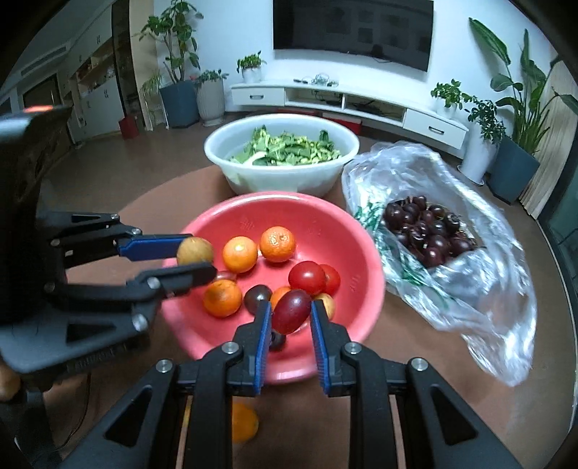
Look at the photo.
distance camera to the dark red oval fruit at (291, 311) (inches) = 5
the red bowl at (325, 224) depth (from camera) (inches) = 9
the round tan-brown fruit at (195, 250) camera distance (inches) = 5
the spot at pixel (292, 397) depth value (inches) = 6
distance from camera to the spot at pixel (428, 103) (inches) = 51
